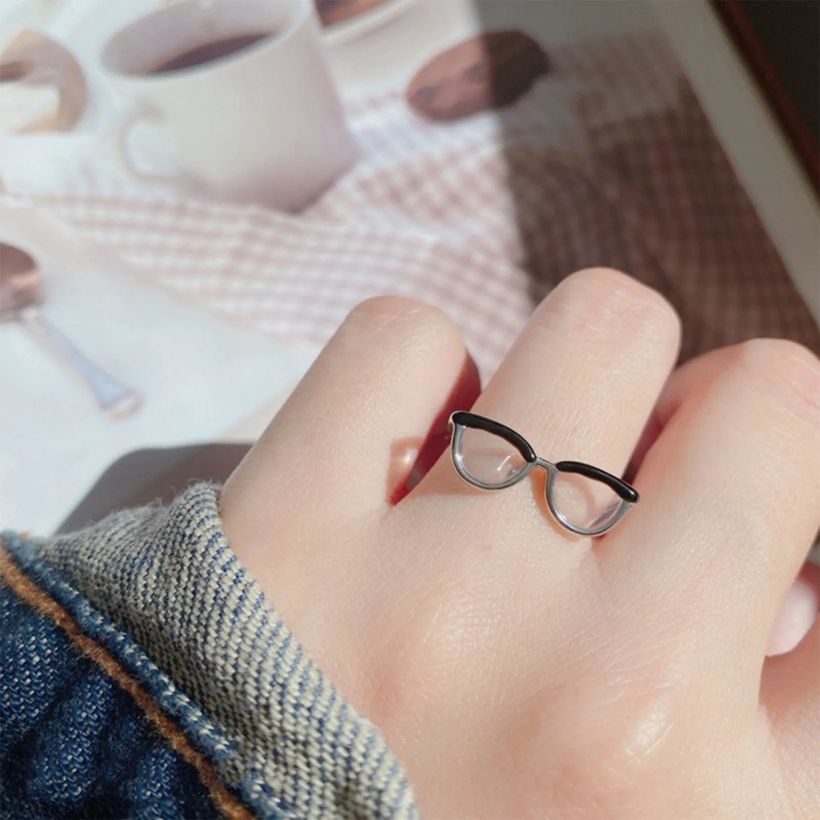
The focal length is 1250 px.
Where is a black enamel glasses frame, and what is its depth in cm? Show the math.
Location: (543, 464)
Endpoints: (451, 429), (626, 513)
Span in the image = √((626 − 451)² + (513 − 429)²) = 194 px
Physical span ≈ 2.1 cm
Distance = focal length × physical span ÷ span in the image = 1250 × 2.1 ÷ 194 = 13.5 cm
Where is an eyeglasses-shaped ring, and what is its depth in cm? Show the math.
Location: (519, 458)
Endpoints: (451, 434), (624, 514)
Span in the image = √((624 − 451)² + (514 − 434)²) = 191 px
Physical span ≈ 2.1 cm
Distance = focal length × physical span ÷ span in the image = 1250 × 2.1 ÷ 191 = 13.7 cm
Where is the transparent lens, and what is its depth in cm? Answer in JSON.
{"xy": [490, 458], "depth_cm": 14.0}
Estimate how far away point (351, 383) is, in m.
0.145
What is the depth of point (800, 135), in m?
0.167
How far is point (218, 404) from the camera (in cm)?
17.5
